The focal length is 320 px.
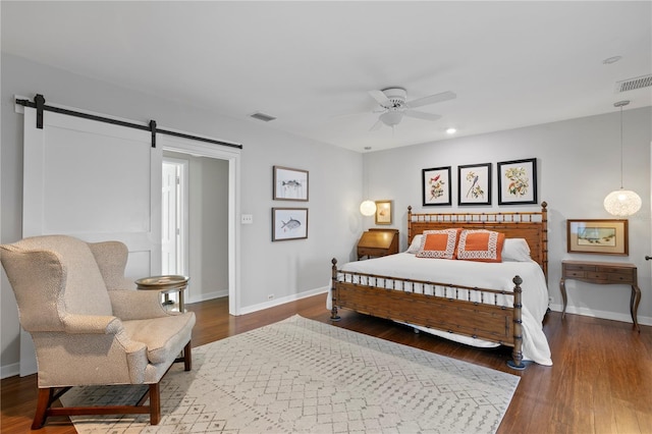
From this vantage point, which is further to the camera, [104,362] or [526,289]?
[526,289]

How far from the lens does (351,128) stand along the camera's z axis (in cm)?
484

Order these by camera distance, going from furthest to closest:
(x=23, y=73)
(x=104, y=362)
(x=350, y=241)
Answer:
(x=350, y=241)
(x=23, y=73)
(x=104, y=362)

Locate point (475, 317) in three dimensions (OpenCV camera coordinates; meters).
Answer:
(1.41, 0.95, 3.05)

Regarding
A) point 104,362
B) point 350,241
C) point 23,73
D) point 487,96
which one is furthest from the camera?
point 350,241

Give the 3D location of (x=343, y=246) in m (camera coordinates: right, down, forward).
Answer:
(0.34, 0.55, 6.16)

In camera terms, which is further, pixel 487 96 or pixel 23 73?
pixel 487 96

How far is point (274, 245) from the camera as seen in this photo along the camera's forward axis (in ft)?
15.9

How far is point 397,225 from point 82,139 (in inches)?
190

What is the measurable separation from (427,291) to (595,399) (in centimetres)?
149

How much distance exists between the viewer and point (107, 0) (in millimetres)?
2027

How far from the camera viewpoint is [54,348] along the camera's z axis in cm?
198

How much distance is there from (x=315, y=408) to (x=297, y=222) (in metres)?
3.22

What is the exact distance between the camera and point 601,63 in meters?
2.82

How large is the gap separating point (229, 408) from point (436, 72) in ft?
10.6

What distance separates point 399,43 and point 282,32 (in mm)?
898

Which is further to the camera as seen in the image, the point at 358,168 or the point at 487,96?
the point at 358,168

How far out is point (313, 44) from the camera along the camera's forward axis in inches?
99.1

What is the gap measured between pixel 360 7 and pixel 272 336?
10.3 feet

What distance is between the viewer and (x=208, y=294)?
5.34 metres

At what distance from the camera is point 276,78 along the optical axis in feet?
10.3

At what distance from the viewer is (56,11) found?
2143mm

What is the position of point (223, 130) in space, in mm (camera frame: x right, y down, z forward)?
(-1332, -1120, 4203)
